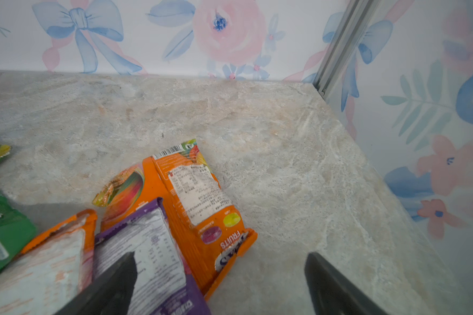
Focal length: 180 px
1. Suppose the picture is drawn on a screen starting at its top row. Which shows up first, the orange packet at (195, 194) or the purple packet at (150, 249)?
The orange packet
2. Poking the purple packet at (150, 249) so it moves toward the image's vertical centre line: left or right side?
Left
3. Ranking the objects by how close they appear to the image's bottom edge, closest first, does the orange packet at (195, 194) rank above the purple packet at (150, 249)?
No
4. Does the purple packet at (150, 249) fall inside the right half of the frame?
No
